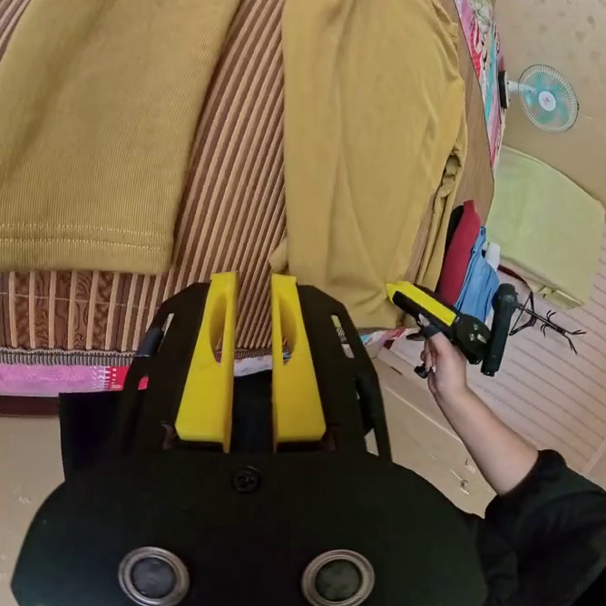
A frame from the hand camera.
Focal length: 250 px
Give an estimate of the distance between pixel (146, 112) and the striped bamboo mat at (227, 135). Roughly is fine. Reply in plain English.
Around 6 centimeters.

Say the depth of pixel (276, 153). Roughly is fine. Reply in plain English.
19 centimeters.

quick q: the striped bamboo mat at (227, 135) under 30 centimeters from the cam? Write 1 for yes and 0 for no.
1

Compare pixel (206, 188) with pixel (166, 100): which one is closer to the camera? Reply in plain English.
Pixel (166, 100), by the look of it.

Pixel (206, 188) and pixel (166, 100): distance? Roughly is fine. Reply in plain English.
Best guess: 7 centimeters.

From this vantage point, how far off is pixel (280, 219)? Roughly is fine. Reply in plain English.
Roughly 23 centimeters.

I want to know how far pixel (462, 278) is from the camera. Roughly is fine. Reply in plain English.
Maybe 69 centimeters.

